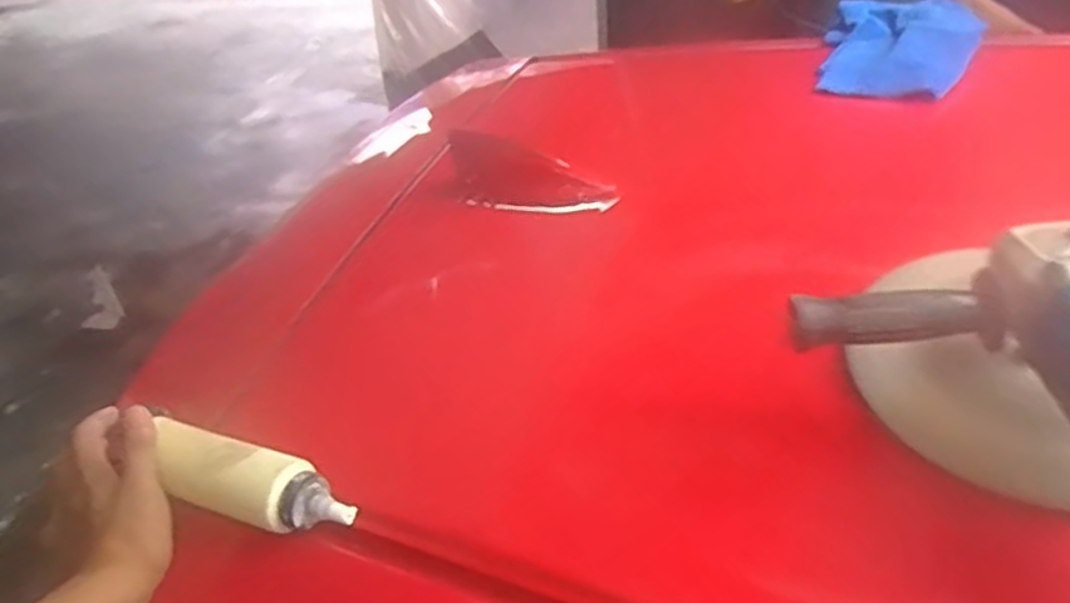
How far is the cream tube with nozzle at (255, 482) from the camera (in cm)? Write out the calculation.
Edges: (156, 454), (357, 516)
Actual size: about 15.4 cm
Size in the image = sqrt((357 - 156)^2 + (516 - 454)^2) = 210 px
Focal length: about 800 px
Depth = focal length * actual size / size in the image = 800 * 15.4 / 210 = 58.7 cm
